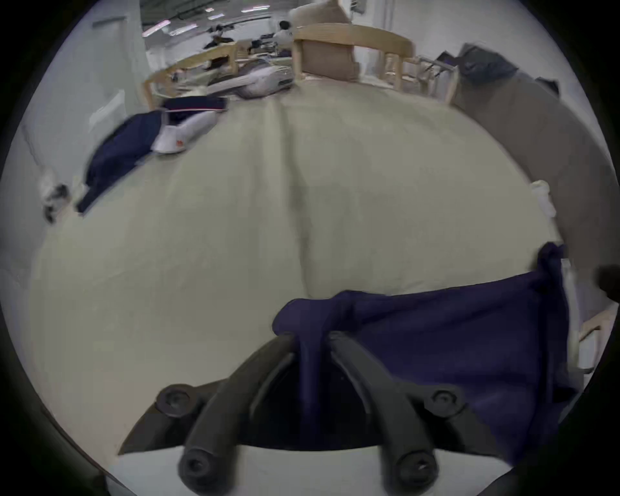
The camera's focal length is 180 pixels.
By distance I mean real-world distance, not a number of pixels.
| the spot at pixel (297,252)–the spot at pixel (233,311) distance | 6.3 cm |
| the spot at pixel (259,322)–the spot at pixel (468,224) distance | 22.3 cm |
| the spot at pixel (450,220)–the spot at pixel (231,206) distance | 22.1 cm |
